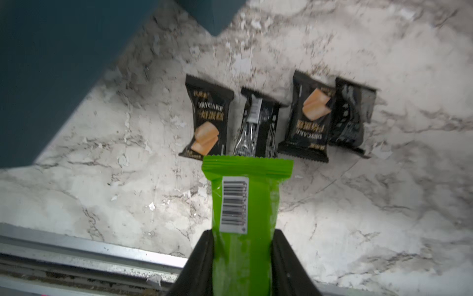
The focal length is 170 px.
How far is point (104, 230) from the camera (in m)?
0.184
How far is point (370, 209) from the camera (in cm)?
19.4
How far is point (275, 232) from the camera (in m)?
0.089
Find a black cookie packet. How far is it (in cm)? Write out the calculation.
Location: (211, 98)
Endpoints: (199, 159), (210, 83)
Size in pixels = √((210 - 199)² + (159 - 83)²) = 77 px
Physical size ≈ 7.5 cm
Distance = focal length × physical size / size in pixels = 170 × 7.5 / 77 = 16.6 cm
